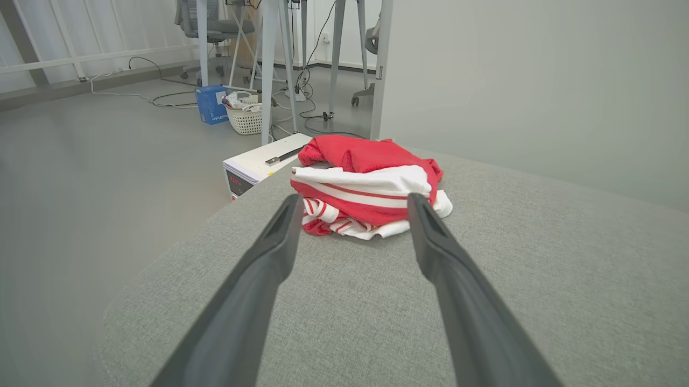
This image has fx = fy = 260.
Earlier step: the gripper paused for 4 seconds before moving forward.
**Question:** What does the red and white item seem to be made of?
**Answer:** Soft fabric

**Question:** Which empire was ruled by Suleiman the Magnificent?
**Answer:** The Ottoman Empire

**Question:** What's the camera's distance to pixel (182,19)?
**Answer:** 80.1 inches

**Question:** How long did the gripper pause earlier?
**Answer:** The gripper paused for 4 seconds.

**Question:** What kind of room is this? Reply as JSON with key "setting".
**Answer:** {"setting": "office or lab"}

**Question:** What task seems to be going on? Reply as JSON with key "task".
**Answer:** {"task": "picking up or folding a striped cloth"}

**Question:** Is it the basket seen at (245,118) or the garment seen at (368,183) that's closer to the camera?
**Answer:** the garment

